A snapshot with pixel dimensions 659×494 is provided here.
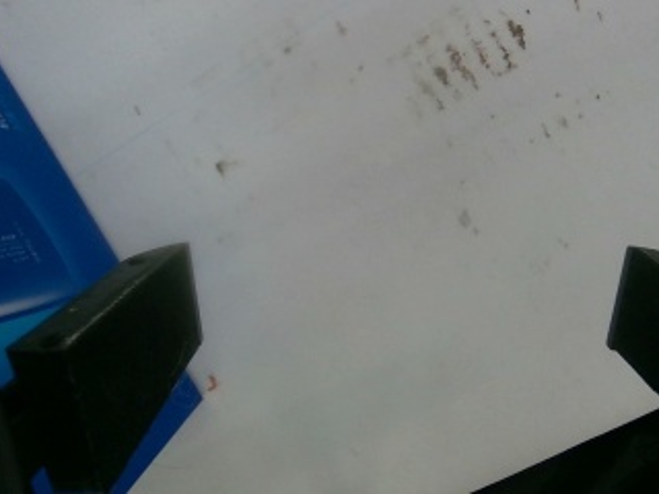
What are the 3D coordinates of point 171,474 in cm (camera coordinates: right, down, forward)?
(-10.5, 15.2, 30.4)

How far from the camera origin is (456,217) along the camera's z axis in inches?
10.01

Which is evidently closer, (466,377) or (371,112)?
(371,112)

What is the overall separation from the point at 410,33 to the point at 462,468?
0.265m

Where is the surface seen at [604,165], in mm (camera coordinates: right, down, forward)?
(154, -46, 240)

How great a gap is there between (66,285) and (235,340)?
0.097m

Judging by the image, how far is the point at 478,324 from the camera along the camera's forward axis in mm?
264

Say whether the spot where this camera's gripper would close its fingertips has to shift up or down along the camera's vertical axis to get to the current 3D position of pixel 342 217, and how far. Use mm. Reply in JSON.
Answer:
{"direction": "up", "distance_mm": 25}

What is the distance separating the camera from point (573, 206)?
246mm

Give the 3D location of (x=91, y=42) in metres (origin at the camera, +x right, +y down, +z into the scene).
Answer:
(-0.134, -0.116, 0.261)

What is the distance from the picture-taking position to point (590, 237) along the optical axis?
0.812 ft

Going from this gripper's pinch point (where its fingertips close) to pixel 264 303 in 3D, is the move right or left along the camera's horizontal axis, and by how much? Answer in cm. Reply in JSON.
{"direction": "left", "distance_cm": 5.6}

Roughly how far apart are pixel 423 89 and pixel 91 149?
0.196 metres

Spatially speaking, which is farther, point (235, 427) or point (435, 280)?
point (235, 427)

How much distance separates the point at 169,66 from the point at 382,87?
4.75 inches

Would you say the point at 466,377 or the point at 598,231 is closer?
the point at 598,231

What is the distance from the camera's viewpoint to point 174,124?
0.263 metres

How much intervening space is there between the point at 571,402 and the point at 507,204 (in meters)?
0.130

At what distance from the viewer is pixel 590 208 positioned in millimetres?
245

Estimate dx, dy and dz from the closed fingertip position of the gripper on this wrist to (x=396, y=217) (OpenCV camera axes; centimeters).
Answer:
(2.2, -2.5, 14.5)

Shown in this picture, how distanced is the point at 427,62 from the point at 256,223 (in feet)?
0.435

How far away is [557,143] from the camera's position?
24.1cm

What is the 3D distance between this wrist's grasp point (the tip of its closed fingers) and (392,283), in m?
0.154

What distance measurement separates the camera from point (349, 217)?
0.261m

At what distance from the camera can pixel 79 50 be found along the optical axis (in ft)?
0.861
